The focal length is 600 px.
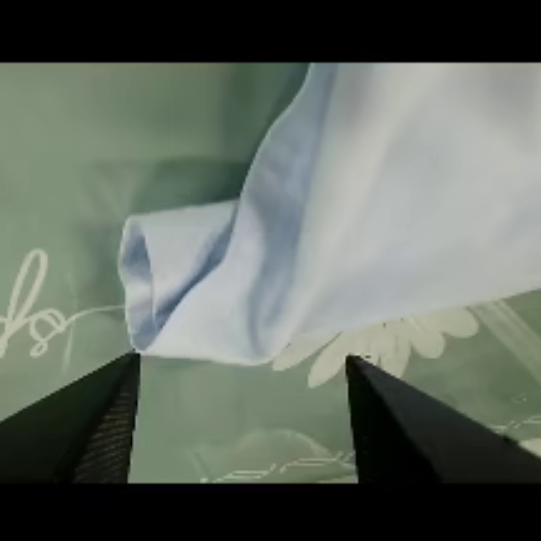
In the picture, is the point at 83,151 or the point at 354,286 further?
the point at 354,286

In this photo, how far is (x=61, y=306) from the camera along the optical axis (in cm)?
20.4

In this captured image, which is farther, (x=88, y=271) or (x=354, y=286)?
(x=354, y=286)

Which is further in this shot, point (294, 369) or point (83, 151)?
point (294, 369)

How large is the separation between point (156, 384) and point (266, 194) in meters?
0.09

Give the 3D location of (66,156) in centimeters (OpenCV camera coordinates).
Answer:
(-6.0, -3.4, 17.6)

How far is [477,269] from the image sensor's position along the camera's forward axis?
0.26 m

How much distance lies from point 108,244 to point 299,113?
0.245ft

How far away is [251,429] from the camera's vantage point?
0.898 feet

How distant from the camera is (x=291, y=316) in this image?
0.24m

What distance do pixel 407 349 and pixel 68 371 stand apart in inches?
5.71

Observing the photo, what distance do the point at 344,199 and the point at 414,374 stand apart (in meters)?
0.11

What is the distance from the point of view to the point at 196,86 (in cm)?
17.7

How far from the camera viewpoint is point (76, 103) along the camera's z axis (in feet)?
0.55

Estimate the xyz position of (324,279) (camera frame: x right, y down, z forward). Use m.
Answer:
(0.021, 0.003, 0.233)

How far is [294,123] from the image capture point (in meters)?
0.19

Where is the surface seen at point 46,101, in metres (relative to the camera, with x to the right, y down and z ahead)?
(-0.062, -0.047, 0.166)

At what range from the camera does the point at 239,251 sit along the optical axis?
0.702 feet

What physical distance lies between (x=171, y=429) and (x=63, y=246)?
10.4 centimetres

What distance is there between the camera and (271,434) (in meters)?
0.28

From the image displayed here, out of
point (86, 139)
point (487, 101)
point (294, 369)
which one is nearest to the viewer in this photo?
point (86, 139)

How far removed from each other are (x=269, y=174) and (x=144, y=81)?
0.05m

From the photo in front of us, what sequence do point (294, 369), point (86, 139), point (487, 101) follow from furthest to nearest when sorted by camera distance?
point (294, 369) > point (487, 101) > point (86, 139)
